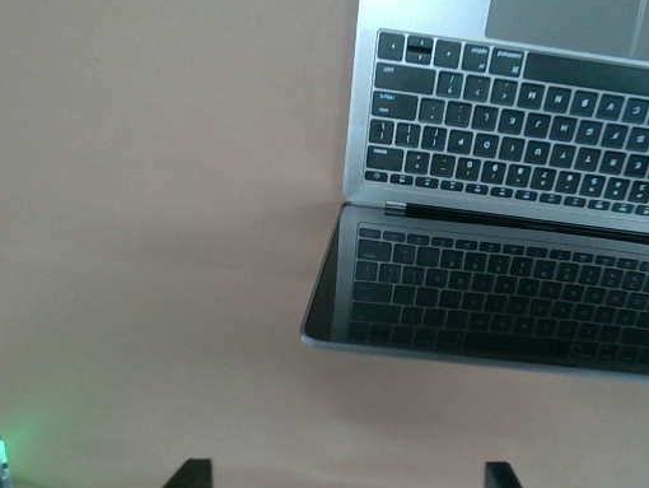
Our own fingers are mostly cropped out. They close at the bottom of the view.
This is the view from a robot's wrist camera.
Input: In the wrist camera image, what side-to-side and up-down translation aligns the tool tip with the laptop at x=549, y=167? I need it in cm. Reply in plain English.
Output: Adjust 13.4 cm right and 13.2 cm up.
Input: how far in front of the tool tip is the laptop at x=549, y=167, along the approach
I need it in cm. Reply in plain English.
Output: 20.9 cm along the approach axis.
